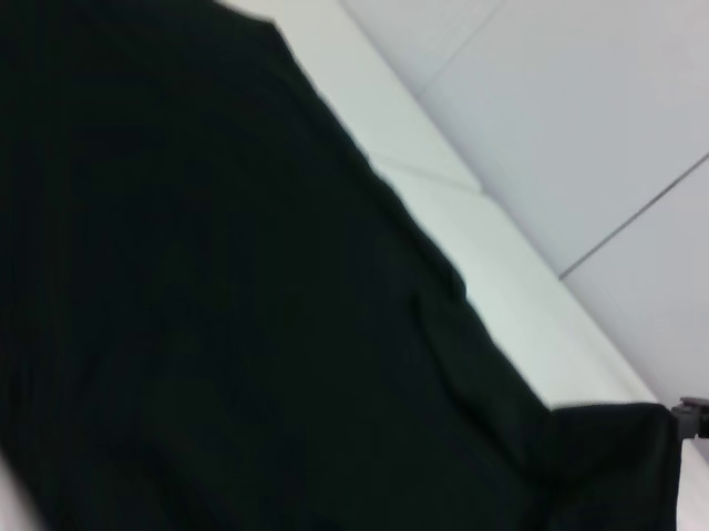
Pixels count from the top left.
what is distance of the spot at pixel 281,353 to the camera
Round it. about 38 cm
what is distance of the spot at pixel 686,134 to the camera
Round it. about 89 cm
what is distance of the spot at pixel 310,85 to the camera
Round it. about 75 cm
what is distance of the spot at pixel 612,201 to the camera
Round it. about 94 cm
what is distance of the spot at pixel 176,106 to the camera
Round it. about 50 cm
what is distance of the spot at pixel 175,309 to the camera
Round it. about 35 cm
